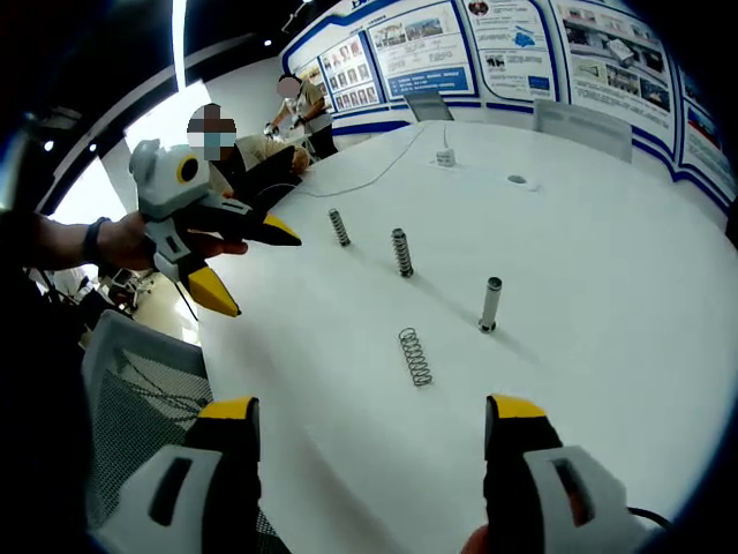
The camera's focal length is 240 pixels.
* **depth order the surface at (x=336, y=180) vs the loose spring at (x=414, y=357) - farther:** surface at (x=336, y=180)
* **the surface at (x=374, y=87) vs the surface at (x=238, y=209) closest:** surface at (x=238, y=209)
* **the loose spring at (x=414, y=357) to the surface at (x=263, y=247) straight line (cm):** 36.2
